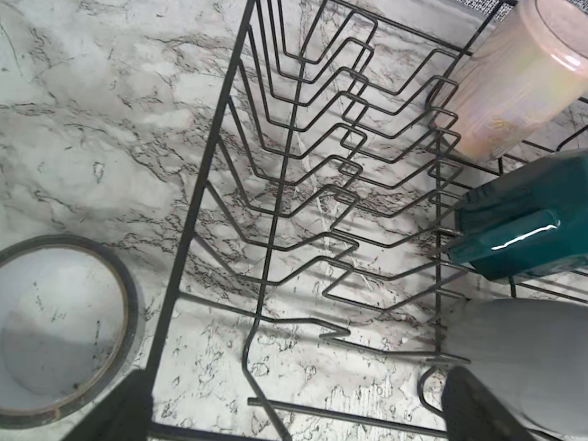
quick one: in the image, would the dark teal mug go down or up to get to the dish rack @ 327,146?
up
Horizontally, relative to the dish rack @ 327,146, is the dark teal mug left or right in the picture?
right
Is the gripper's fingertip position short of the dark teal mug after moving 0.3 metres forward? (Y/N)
N
